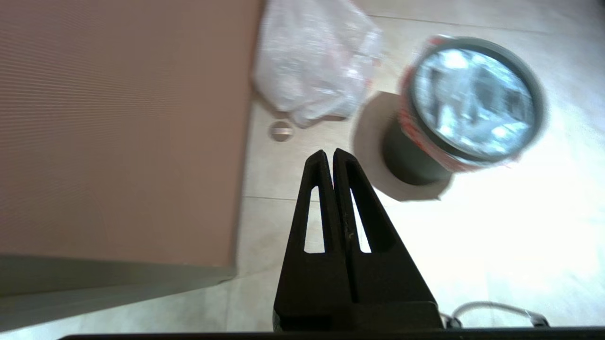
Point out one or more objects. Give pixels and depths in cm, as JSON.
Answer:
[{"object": "full trash bag", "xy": [316, 65], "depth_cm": 75.7}, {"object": "bin", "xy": [410, 161], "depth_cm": 68.1}]

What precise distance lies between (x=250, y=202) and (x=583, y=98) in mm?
985

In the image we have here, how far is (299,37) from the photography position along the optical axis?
2.429 feet

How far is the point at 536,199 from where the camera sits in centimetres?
79.4

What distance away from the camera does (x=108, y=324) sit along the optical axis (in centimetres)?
65.5

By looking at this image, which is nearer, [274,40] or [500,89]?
[500,89]

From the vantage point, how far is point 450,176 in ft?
2.633

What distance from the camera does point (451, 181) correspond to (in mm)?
797

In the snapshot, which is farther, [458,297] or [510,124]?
[458,297]

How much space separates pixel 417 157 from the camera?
0.643 metres

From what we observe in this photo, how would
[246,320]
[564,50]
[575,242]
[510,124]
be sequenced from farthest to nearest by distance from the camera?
[564,50], [575,242], [246,320], [510,124]

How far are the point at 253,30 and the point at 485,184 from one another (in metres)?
0.707

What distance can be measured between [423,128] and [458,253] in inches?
14.94

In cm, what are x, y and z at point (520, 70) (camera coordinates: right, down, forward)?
(42.3, -20.2, 58.8)

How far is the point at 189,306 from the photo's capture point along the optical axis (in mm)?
675

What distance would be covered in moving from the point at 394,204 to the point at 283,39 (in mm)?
483

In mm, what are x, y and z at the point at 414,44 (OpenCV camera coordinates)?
(332, -384, 900)

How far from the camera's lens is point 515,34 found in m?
0.931
